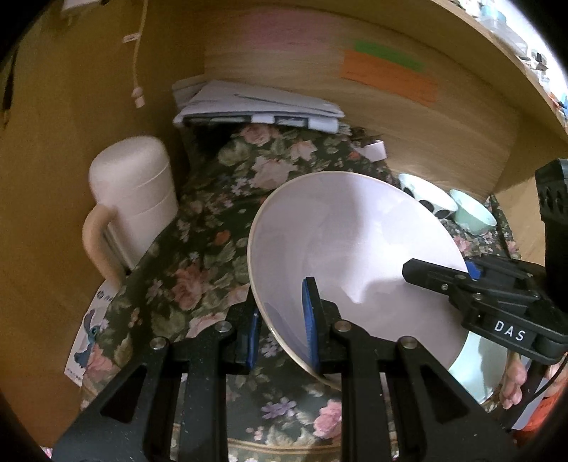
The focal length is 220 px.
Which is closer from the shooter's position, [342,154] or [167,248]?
[167,248]

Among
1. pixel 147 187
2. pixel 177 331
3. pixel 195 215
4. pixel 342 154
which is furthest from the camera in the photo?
pixel 342 154

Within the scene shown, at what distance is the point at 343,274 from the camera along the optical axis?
151 mm

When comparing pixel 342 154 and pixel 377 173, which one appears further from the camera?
pixel 377 173

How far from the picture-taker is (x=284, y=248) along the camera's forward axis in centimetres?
13.2

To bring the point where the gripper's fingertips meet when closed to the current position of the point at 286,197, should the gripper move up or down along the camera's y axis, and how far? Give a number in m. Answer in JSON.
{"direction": "up", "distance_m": 0.055}

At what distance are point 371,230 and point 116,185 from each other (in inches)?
8.11

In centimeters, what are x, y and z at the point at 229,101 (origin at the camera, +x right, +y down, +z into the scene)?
(-7.1, -16.8, 24.6)

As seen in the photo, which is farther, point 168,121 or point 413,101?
point 413,101

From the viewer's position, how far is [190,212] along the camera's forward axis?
22.7 cm

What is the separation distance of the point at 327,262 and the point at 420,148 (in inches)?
15.97

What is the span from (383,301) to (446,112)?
43.9 centimetres

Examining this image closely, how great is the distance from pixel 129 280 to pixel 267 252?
12.5 cm

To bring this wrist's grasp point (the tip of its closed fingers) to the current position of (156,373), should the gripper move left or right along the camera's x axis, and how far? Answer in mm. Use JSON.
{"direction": "left", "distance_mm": 39}

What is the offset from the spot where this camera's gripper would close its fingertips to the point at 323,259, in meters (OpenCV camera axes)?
(0.029, -0.013, 0.021)

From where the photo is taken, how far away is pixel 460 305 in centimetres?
8.8

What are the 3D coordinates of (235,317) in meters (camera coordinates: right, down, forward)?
(-0.020, 0.037, 0.084)

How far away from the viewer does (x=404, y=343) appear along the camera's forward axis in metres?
0.061

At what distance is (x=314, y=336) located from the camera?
7.4 cm

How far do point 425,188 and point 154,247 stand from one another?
1.631 feet

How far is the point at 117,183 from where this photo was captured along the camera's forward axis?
0.130m

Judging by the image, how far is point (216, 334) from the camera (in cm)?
7.1

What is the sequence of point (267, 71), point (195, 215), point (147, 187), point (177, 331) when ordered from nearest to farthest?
1. point (147, 187)
2. point (177, 331)
3. point (195, 215)
4. point (267, 71)

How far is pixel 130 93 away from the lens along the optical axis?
6.21 inches

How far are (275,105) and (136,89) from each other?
17.5 centimetres

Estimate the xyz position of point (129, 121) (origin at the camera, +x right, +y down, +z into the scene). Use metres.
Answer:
(-0.168, -0.117, 0.173)

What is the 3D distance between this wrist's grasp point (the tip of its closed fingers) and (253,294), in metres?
0.042
